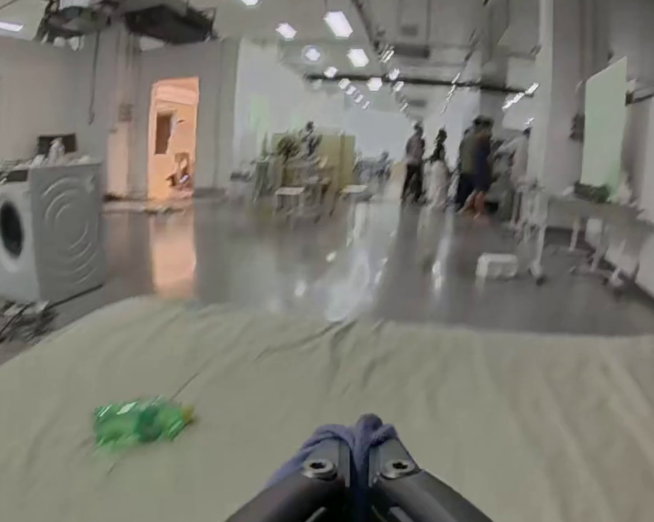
The spot at 616,500 to the spot at 196,132, how far? I need it in meters. Leave out the unit.
7.667
camera to the spot at 629,480 distance pls
I need it in meters. Leave out the unit.
0.433
Let me know the depth of the spot at 491,515. I need it in meters. Leave out the unit.
0.423
Quick one: depth of the spot at 196,132? I need it in meters. Leave out the unit.
7.000
Is distance camera to the spot at 354,309 smaller than 5 metres? Return a boolean.
true
between the spot at 578,246 and the spot at 72,511 which is further from camera
spot at 578,246
